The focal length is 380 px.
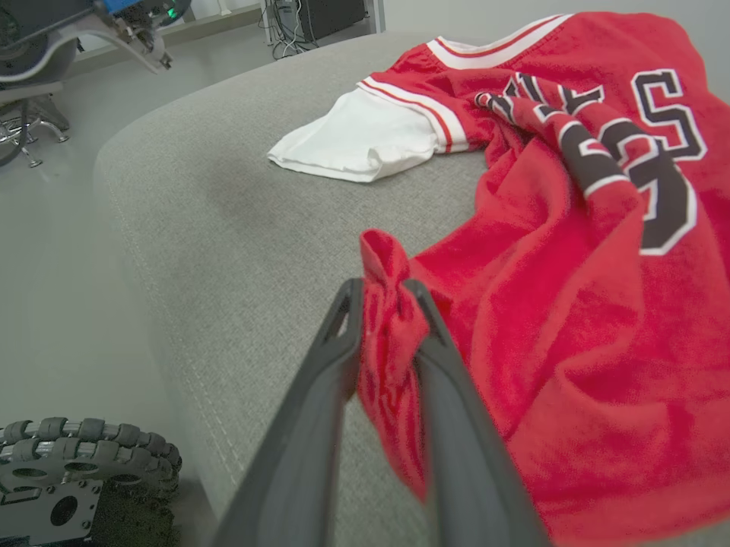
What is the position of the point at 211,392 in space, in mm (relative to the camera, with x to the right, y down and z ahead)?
(-68, 53, 168)

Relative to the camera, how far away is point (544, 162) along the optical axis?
0.161 m

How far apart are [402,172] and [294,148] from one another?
85 mm

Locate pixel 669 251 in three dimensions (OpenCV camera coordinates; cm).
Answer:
(11.0, -0.8, 12.6)

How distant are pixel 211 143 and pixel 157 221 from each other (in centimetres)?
9.3

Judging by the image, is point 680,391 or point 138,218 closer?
point 680,391

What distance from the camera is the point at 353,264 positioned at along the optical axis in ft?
0.611

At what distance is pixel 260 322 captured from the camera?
6.92 inches

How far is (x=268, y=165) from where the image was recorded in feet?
0.867

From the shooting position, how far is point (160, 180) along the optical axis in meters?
0.279

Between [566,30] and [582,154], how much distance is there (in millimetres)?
176

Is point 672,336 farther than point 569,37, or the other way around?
point 569,37

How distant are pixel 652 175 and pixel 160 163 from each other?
12.72 inches

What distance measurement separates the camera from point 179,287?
20.9cm

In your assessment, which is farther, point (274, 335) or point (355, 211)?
point (355, 211)

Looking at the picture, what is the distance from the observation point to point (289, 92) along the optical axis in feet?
1.170

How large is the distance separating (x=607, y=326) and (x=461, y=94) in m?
0.221

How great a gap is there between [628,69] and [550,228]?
149mm

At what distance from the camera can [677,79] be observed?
0.595 ft

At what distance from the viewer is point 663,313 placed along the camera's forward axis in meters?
0.119

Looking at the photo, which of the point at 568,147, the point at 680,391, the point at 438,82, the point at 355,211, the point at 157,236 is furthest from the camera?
the point at 438,82

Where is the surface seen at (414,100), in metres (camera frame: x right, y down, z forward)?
(0.038, -0.131, 0.276)

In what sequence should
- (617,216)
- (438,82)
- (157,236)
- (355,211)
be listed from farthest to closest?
(438,82)
(157,236)
(355,211)
(617,216)
